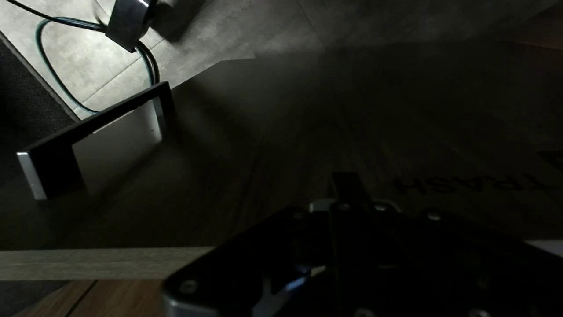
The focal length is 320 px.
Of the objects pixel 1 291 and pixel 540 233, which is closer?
pixel 540 233

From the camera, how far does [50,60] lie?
93.9 cm

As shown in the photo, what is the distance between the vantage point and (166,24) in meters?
0.86

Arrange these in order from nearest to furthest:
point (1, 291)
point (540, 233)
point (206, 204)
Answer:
point (540, 233)
point (206, 204)
point (1, 291)

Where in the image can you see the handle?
(96, 121)

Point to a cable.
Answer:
(53, 71)

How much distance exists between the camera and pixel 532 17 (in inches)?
30.37

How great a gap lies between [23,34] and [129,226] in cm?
107.0

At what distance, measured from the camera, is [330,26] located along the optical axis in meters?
0.83

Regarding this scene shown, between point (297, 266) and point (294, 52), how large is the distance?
31.98 inches

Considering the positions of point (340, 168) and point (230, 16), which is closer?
point (340, 168)

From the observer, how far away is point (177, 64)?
0.90 meters

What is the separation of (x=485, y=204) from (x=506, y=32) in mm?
836

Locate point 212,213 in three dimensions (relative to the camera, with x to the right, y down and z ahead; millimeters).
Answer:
(-39, 29, 176)

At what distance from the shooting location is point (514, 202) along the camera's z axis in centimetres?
15.7

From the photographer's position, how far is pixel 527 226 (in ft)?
0.47

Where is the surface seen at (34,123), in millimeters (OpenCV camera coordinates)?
(-795, -115, 1031)

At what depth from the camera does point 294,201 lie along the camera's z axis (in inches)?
7.02

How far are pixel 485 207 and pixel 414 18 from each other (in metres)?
0.79
